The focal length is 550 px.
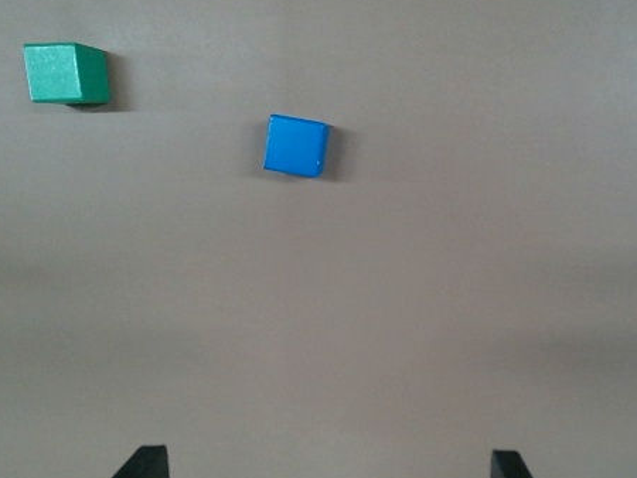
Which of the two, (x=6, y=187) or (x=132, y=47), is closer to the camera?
(x=132, y=47)

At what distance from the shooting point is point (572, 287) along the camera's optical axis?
1.742ft

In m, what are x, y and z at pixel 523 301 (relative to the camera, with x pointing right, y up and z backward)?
(0.209, -0.064, -0.541)

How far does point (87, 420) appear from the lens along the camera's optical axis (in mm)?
634

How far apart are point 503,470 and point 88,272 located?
0.55m

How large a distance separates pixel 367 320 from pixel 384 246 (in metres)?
0.08

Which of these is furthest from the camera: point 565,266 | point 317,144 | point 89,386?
point 89,386

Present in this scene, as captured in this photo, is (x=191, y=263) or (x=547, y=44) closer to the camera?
(x=547, y=44)

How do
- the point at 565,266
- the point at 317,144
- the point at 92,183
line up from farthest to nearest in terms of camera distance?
1. the point at 92,183
2. the point at 565,266
3. the point at 317,144

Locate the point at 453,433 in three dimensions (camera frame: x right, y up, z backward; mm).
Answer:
(148, -213, -578)

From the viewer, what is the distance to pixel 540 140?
1.674 feet

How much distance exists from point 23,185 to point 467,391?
50.8cm

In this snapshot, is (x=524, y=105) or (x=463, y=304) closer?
(x=524, y=105)

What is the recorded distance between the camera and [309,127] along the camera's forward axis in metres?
0.48

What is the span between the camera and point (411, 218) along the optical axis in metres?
0.54

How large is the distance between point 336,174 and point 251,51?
140 millimetres

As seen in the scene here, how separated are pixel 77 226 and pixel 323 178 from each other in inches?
10.31

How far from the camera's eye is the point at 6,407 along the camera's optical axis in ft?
2.11

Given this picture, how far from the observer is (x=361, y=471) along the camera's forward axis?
1.972 feet

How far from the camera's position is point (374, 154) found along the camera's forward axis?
0.54m

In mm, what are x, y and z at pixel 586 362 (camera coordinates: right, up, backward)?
(281, -130, -543)

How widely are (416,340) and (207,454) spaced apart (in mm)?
274

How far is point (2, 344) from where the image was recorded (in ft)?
2.06
